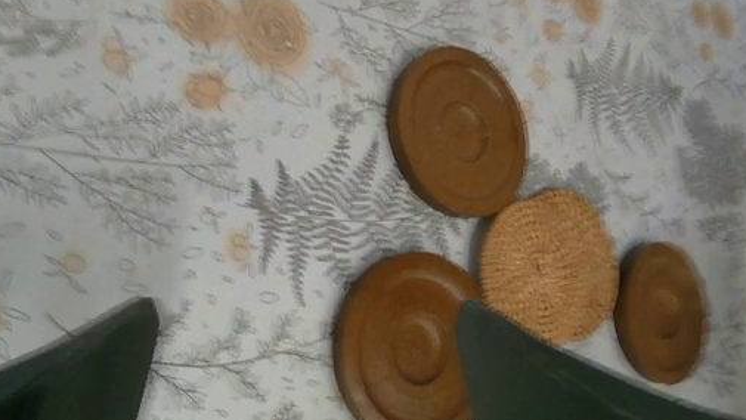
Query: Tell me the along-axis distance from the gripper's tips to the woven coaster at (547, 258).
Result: About 14.9 centimeters
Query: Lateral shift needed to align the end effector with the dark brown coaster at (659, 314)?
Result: Right 26.6 centimeters
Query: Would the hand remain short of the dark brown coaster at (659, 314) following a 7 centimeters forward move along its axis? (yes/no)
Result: Yes
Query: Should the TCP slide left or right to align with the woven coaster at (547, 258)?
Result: Right
